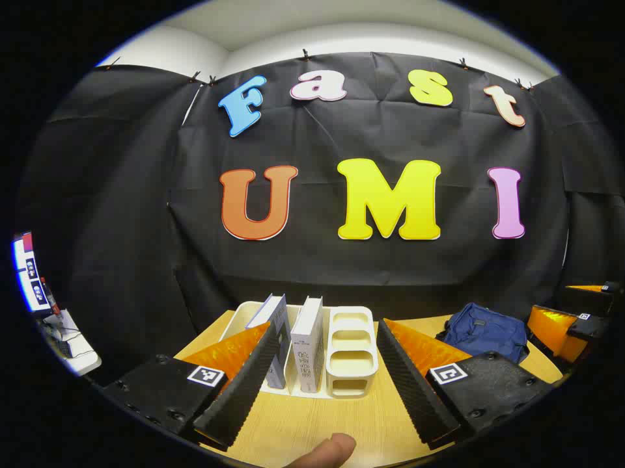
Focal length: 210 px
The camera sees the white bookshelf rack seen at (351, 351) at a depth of 35.3 centimetres.
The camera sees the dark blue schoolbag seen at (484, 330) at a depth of 36.6 centimetres.
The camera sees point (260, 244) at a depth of 68.6 centimetres.
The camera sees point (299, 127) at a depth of 64.9 centimetres.
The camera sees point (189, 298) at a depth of 76.2 centimetres.
